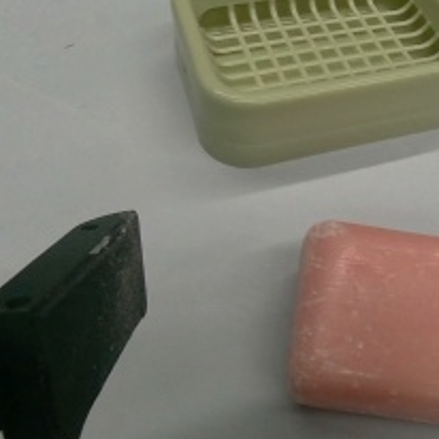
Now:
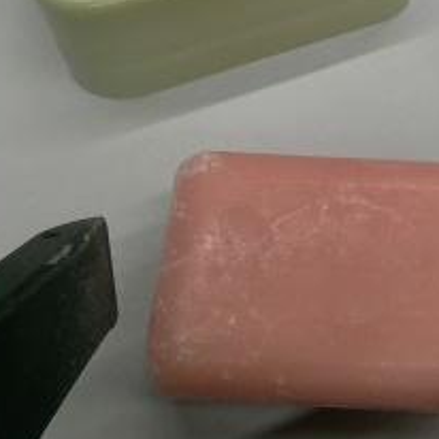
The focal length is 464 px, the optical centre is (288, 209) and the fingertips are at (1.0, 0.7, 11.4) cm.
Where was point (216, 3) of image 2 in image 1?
[325, 107]
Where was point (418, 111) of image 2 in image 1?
out of view
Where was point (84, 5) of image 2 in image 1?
[232, 99]
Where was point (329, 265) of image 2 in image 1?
[427, 312]
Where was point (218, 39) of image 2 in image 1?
[321, 132]
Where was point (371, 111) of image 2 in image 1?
[436, 198]
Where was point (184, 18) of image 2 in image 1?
[301, 116]
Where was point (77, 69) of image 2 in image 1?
[210, 141]
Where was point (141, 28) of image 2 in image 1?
[270, 120]
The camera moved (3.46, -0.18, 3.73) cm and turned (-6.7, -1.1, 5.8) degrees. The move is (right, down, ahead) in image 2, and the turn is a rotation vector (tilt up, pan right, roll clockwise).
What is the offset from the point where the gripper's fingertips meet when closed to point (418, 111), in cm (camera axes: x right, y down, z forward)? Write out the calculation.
Match in image 1: out of view, so can't triangulate
Estimated depth ≈ 14.5 cm
Right of the camera = (x - centre x) * depth / focal length = (418 - 288) * 14.5 / 464 = 4.1 cm
Down from the camera = (y - centre y) * depth / focal length = (111 - 209) * 14.5 / 464 = -3.1 cm
Offset = (right, down, depth) - fingertips = (4.1, -3.1, 14.5) - (1.0, 0.7, 11.4) = (3.1, -3.8, 3.1) cm
Between the fingers? no
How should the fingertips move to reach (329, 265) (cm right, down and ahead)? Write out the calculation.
Match in image 1: (427, 312)
Lens distortion: small
With the camera's turn undone = (427, 312) rotated by (6.7, 1.1, -5.8) degrees = (441, 242)
Shift in x = 441 - 329 = 112 px
Pixels from centre = 441 - 288 = 153 px
Depth = (focal length * move right - pixels from centre * move ahead) / shift = (464 * 3.46 - 153 * 3.73) / 112 = (1605.44 - 570.69) / 112 = 1034.75 / 112 = 9.2 cm
Right of the camera = (x - centre x) * depth / focal length = (329 - 288) * 9.2 / 464 = 0.8 cm
Down from the camera = (y - centre y) * depth / focal length = (265 - 209) * 9.2 / 464 = 1.1 cm
Offset = (right, down, depth) - fingertips = (0.8, 1.1, 9.2) - (1.0, 0.7, 11.4) = (-0.2, 0.4, -2.2) cm
Between the fingers? yes
